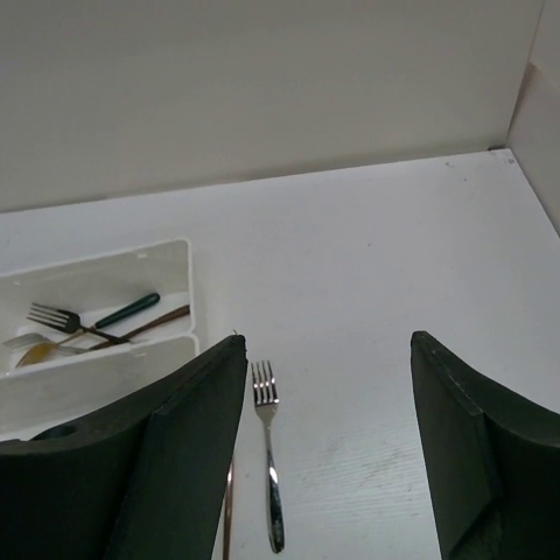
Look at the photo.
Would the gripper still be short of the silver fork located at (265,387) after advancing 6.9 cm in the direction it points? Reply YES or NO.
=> YES
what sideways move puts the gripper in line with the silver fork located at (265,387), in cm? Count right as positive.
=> -8.2
